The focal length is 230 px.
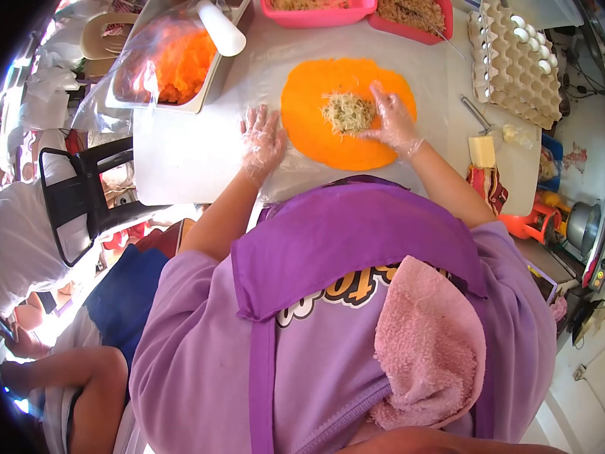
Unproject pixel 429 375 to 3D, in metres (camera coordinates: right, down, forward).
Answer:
(0.057, 0.069, 0.079)

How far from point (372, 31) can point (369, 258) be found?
1.756 feet

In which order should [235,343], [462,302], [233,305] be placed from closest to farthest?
1. [462,302]
2. [235,343]
3. [233,305]

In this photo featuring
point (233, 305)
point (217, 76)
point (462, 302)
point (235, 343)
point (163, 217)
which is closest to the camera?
point (462, 302)

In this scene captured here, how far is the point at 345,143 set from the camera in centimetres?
46.2

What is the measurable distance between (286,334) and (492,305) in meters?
0.167

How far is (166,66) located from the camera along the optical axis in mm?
282

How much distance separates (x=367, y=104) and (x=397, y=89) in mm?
85

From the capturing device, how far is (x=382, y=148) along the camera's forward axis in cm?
46.2

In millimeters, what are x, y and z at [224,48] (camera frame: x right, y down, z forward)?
(-110, -235, 226)

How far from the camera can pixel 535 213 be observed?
807 mm

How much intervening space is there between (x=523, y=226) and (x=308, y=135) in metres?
1.256

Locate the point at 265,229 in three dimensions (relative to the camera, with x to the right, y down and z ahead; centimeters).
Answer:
(-3.5, 0.2, 21.8)

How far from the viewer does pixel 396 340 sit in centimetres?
9.7

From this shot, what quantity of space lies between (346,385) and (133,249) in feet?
2.278

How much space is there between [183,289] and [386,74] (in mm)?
540

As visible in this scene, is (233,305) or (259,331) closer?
(259,331)

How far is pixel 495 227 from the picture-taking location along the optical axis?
27.0cm

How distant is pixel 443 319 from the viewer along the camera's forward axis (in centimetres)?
11.5

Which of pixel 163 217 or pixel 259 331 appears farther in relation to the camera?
pixel 163 217

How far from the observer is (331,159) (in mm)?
477

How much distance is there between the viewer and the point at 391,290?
117 mm

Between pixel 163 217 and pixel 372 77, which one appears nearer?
pixel 372 77
